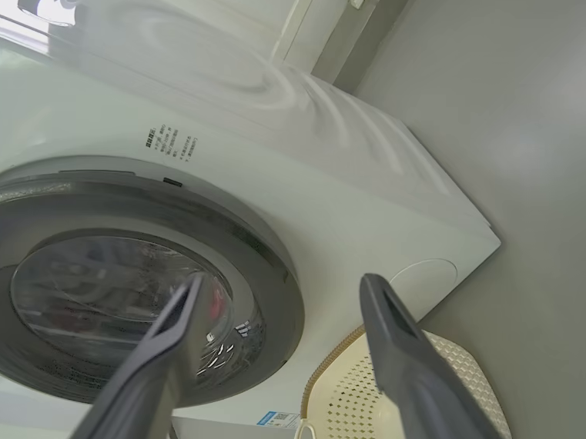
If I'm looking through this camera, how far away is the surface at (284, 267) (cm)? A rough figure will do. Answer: It's roughly 45 cm from the lens.
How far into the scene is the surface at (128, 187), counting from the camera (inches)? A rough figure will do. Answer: The surface at (128, 187) sits about 14 in away.
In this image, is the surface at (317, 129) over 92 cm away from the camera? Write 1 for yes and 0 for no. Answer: 0
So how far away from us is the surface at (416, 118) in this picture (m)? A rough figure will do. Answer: It's 0.91 m away.
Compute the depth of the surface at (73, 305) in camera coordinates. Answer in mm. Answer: 567 mm, roughly.
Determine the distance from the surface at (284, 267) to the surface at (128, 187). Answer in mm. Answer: Estimated: 198 mm.
